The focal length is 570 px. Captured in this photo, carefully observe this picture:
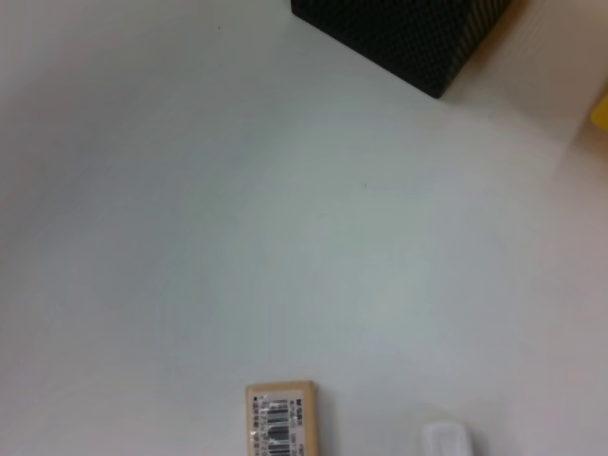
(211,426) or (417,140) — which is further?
(417,140)

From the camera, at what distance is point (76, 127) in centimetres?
22.6

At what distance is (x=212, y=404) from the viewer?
0.642 ft

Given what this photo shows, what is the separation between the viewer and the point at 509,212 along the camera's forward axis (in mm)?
209

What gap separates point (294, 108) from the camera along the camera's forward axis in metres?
0.23

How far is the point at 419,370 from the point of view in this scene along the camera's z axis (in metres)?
0.20

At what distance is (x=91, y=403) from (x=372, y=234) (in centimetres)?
11.4

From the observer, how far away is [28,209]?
0.715 ft

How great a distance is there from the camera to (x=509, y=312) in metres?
0.20

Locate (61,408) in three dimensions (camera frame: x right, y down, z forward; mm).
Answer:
(-85, 61, 198)

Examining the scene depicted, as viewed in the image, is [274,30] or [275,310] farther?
[274,30]

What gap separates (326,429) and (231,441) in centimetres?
3.2

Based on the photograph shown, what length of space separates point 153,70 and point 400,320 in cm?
13.8

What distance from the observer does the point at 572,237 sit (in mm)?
206

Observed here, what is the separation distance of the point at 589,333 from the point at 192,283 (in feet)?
0.45

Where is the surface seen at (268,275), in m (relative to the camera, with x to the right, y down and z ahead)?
(-0.015, 0.017, 0.207)

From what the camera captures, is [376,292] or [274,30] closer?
[376,292]

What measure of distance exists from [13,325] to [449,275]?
156 mm

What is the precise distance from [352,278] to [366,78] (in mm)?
80

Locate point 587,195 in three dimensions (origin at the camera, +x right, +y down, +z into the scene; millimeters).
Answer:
(100, -12, 210)

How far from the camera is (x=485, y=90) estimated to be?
0.22m
